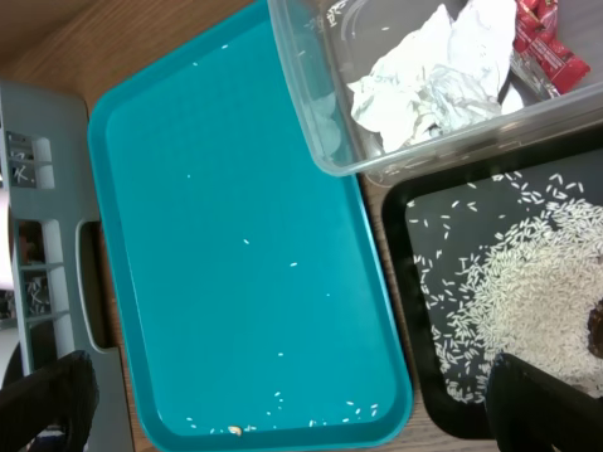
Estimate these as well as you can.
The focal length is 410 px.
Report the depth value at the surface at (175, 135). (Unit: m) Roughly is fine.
0.44 metres
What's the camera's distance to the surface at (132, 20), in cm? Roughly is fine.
48 centimetres
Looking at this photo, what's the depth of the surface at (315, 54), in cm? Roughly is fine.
33 centimetres
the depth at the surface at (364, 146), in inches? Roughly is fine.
13 inches
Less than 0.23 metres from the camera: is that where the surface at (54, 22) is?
no
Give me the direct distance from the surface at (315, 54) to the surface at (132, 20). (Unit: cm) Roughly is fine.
28 centimetres
